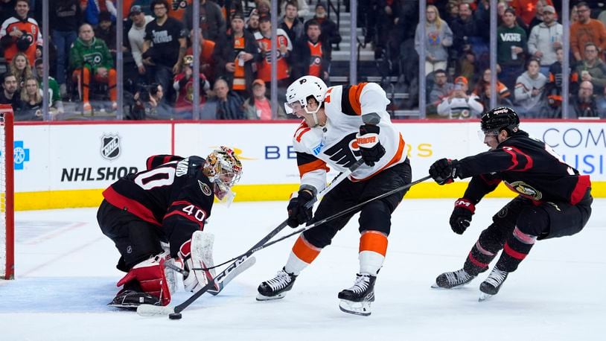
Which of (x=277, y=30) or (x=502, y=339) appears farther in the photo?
(x=277, y=30)

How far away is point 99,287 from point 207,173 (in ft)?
4.30

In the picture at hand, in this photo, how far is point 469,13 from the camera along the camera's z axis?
18375mm

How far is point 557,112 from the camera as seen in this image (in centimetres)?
1836

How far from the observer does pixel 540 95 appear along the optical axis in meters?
18.4

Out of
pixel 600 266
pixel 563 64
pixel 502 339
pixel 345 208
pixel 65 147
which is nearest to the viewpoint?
pixel 502 339

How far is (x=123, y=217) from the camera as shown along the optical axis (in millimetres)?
8148

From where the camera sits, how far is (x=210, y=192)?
7.85 meters

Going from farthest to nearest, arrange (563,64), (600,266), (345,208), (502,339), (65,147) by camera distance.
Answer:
1. (563,64)
2. (65,147)
3. (600,266)
4. (345,208)
5. (502,339)

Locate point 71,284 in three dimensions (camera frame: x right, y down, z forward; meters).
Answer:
(-1.14, 0.56, 9.08)

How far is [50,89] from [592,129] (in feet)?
16.8

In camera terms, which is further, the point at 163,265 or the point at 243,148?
the point at 243,148

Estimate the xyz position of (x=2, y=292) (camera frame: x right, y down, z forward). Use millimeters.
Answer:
(-1399, 570, 8570)

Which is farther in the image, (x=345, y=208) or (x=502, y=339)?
(x=345, y=208)

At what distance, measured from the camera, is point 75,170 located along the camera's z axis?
15.3 m

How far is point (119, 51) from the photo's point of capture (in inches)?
654

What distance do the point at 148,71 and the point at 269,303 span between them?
29.6 ft

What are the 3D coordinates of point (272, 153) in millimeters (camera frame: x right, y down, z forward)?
(-273, -152, 16672)

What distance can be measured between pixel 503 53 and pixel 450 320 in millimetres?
11161

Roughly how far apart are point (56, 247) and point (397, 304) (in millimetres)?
4059

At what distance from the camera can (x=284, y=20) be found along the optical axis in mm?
17578

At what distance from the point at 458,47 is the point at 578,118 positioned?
1374 mm

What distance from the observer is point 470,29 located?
721 inches
